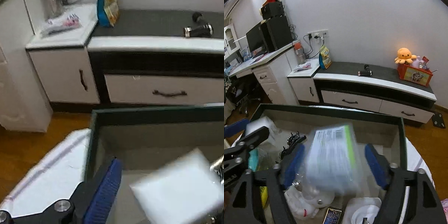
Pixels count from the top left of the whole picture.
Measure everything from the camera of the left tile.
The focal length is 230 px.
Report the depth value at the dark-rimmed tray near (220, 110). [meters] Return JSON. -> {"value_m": 0.170}
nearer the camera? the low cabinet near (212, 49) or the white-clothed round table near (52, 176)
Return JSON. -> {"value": "white-clothed round table"}
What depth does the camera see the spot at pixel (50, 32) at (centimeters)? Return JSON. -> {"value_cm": 100.5}
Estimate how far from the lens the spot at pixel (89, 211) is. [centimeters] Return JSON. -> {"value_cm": 7.9}
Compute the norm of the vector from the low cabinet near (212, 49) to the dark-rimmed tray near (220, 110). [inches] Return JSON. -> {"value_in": 29.4}
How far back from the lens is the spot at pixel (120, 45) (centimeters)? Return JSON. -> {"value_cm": 91.2}
